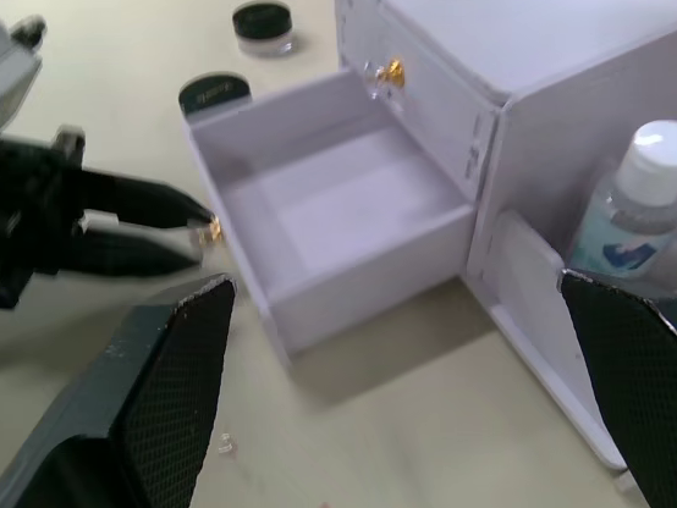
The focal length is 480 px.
Q: Determine whether the surface at 473,66 or the surface at 132,189 is closer to the camera.
A: surface at 473,66
Q: what depth is the surface at 179,440 at
Use mm.
A: 71
Q: What's the camera's distance to the surface at 389,224? Use mm.
A: 281
Q: Tell me the distance from the viewpoint to the surface at 183,296. Use mm.
A: 83
Q: How long would a straight line from the surface at 472,4 to the surface at 312,125 be? Use mm.
A: 129
Q: Does the surface at 472,4 or the surface at 312,125 sit farther from the camera?
A: surface at 312,125
